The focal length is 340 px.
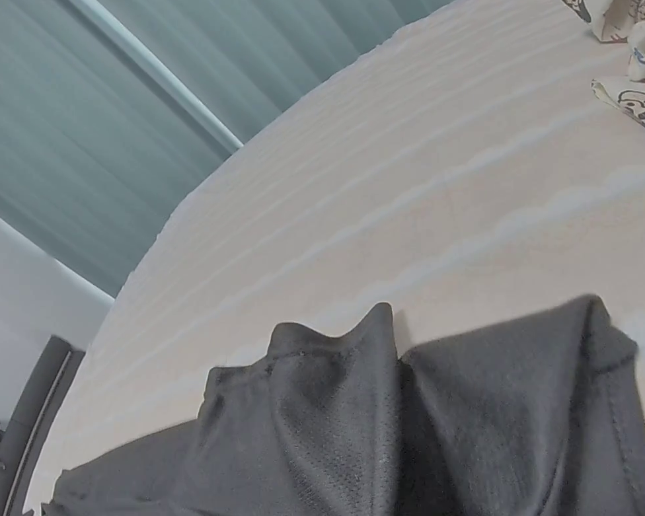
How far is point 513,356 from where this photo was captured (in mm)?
92

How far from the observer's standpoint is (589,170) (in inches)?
5.68

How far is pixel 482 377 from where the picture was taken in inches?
3.72

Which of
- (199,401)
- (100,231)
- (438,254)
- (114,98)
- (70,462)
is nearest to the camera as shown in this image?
(438,254)

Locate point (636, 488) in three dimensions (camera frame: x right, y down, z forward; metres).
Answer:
(0.082, 0.055, 0.053)

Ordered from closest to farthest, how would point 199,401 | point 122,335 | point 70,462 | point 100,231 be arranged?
point 199,401 < point 70,462 < point 122,335 < point 100,231

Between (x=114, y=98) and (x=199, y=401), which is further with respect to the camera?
(x=114, y=98)

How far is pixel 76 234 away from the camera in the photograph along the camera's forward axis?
198.1cm

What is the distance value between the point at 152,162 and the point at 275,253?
5.406ft

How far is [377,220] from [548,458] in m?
0.190

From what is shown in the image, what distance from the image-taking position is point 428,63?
469 mm

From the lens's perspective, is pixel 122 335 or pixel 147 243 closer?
pixel 122 335

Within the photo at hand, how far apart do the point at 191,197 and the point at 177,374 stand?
1066mm

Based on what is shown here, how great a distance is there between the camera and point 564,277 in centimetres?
11.6

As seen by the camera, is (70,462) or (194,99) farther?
(194,99)

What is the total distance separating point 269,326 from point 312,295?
4.1 cm

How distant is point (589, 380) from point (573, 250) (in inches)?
2.53

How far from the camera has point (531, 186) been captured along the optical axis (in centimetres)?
16.3

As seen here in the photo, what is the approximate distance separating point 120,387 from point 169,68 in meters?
1.416

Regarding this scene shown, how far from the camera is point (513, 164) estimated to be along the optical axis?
0.185m

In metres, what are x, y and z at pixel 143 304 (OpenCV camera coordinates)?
(-0.358, 0.077, 0.650)

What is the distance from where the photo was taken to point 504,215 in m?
0.162

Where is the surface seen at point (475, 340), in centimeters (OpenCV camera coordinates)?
(5.1, 2.6, 10.5)
